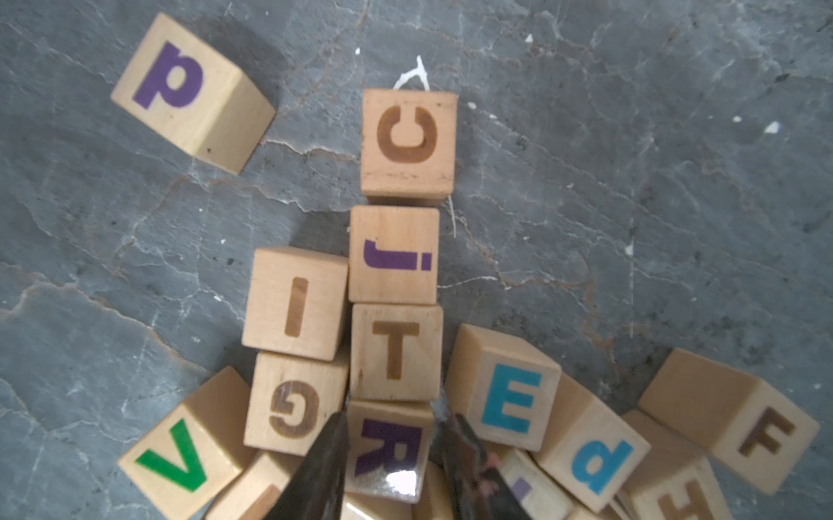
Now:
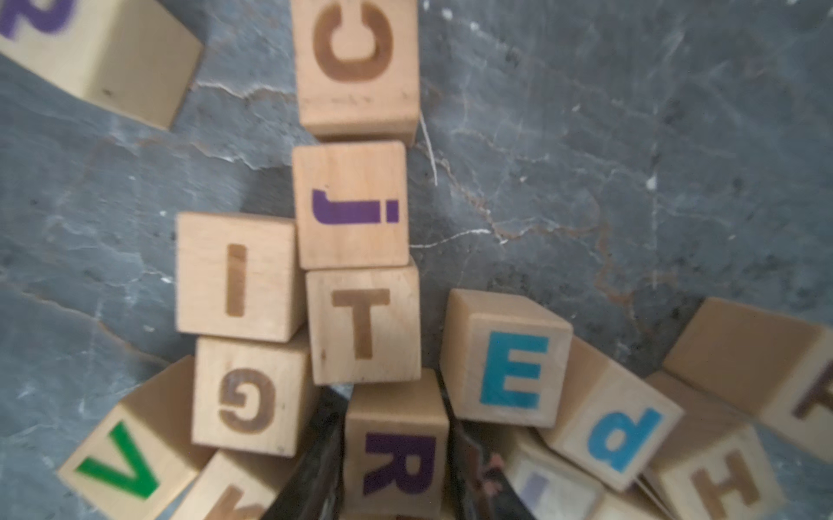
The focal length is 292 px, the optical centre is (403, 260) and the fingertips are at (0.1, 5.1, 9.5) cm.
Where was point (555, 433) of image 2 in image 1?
[543, 455]
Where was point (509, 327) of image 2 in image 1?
[511, 362]
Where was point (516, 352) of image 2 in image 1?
[514, 383]
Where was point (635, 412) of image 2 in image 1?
[612, 442]
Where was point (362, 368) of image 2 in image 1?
[392, 387]
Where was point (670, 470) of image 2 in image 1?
[641, 494]
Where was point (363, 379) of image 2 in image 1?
[391, 396]
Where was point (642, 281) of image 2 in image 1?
[621, 330]
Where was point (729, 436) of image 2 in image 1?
[689, 467]
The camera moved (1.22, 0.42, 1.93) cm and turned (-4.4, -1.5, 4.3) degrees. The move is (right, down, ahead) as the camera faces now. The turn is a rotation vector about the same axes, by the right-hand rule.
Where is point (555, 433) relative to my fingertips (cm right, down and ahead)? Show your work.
Match in image 1: (543, 455)
Lens distortion: small, but non-square pixels can throw off triangulation
Depth by eye ≈ 8.5 cm
Right of the camera ≈ 4.4 cm
Down from the camera ≈ 4.7 cm
From the fingertips = (right, down, depth) − fingertips = (4.4, 4.7, 8.5) − (0.1, 5.1, 9.5) = (4.3, -0.4, -1.0) cm
Between the fingers? maybe
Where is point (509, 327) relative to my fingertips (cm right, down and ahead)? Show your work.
Match in image 1: (511, 362)
Lens distortion: small
Corrected for the turn = (511, 362) rotated by (4.4, 1.5, -4.3) degrees = (524, 330)
Shift in x = 524 − 509 = 15 px
Pixels from centre = 524 − 403 = 121 px
Depth = (focal length × move right − pixels from centre × move ahead) ÷ shift = (292 × 1.22 − 121 × 1.93) ÷ 15 = (356.24 − 233.53) ÷ 15 = 122.71 ÷ 15 = 8.2 cm
Right of the camera ≈ 3.0 cm
Down from the camera ≈ 1.7 cm
From the fingertips = (right, down, depth) − fingertips = (3.0, 1.7, 8.2) − (0.1, 5.1, 9.5) = (2.9, -3.4, -1.3) cm
Between the fingers? no
